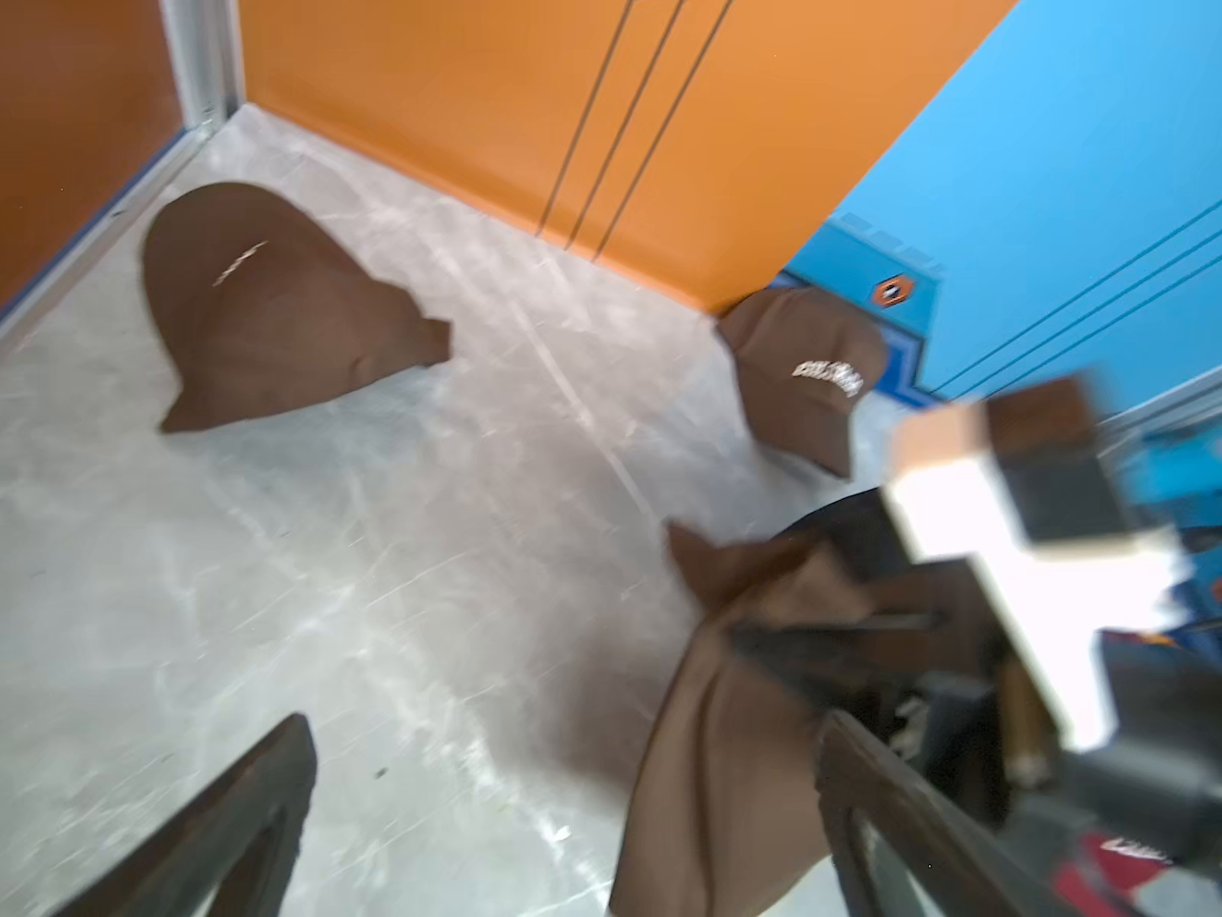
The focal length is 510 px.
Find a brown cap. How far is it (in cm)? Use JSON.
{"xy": [808, 345], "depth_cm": 57.6}
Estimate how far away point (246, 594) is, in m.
0.30
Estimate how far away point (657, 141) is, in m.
0.51
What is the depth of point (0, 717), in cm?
24.2
